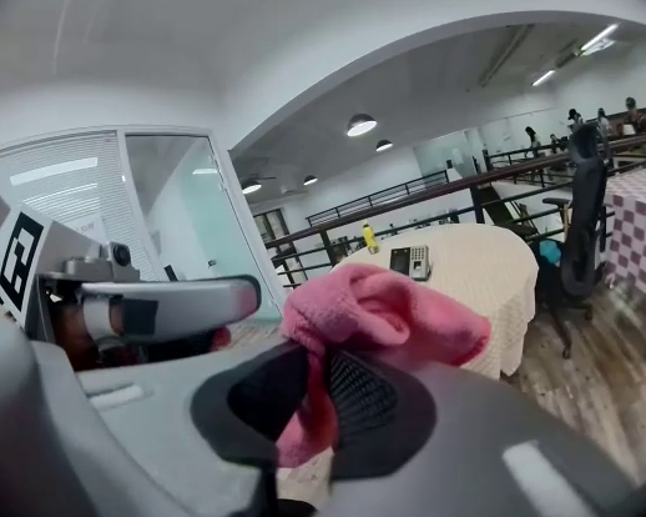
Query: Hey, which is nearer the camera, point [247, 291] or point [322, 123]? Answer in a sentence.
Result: I'd say point [247, 291].
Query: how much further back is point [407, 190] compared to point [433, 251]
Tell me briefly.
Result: Roughly 18.4 feet.
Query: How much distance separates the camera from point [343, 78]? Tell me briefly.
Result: Maybe 4.3 feet.
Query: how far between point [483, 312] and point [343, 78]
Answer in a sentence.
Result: The distance is about 6.7 feet.
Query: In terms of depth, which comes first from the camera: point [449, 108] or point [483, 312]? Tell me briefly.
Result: point [483, 312]
